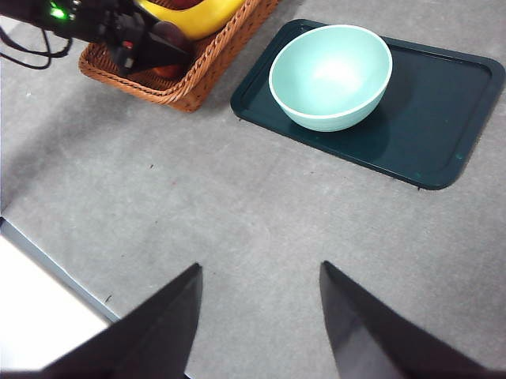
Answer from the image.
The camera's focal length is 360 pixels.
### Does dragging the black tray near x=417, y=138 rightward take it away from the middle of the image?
yes

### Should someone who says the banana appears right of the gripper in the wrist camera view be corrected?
yes

